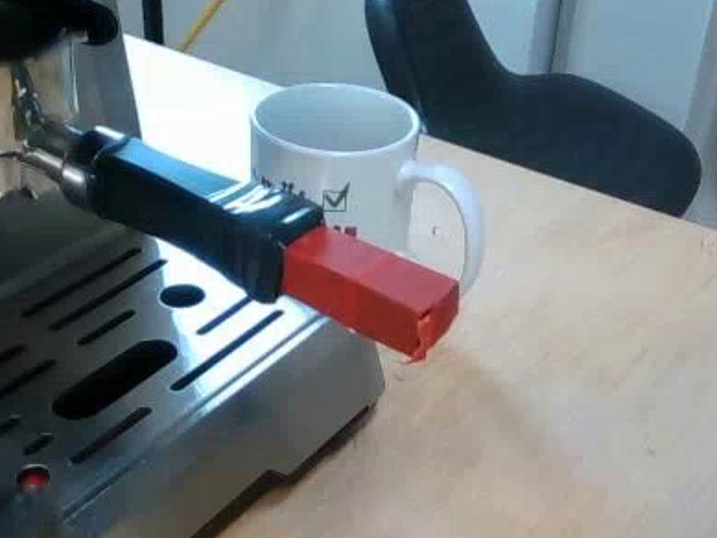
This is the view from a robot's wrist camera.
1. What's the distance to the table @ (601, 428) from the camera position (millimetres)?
495 mm
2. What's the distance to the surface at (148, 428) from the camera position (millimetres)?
391 mm
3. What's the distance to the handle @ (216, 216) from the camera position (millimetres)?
311 mm
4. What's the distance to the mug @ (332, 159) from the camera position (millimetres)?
503 mm
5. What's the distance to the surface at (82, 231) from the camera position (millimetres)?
489 mm
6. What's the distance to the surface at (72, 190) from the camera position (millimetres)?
346 mm
